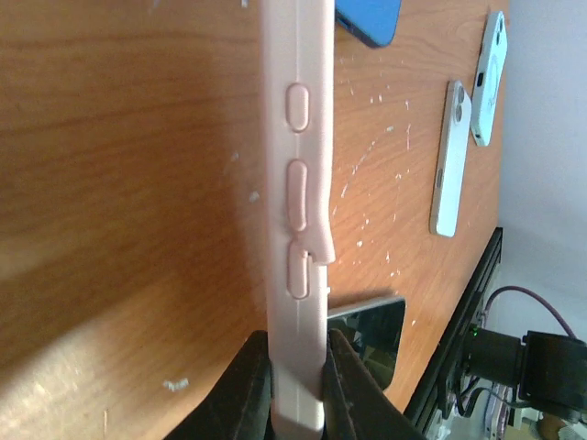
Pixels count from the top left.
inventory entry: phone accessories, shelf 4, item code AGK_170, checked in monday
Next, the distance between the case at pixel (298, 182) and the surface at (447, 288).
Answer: 40.1cm
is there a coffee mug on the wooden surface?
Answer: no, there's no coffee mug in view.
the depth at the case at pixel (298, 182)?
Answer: 6.1cm
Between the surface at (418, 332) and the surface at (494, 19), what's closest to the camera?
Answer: The surface at (418, 332)
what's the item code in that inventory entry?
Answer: the item code is AGK_170.
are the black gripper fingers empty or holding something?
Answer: holding something
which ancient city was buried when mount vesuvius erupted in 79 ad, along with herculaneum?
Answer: it was pompeii.
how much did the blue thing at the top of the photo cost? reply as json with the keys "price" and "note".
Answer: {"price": null, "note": "can't tell the price from a photo"}
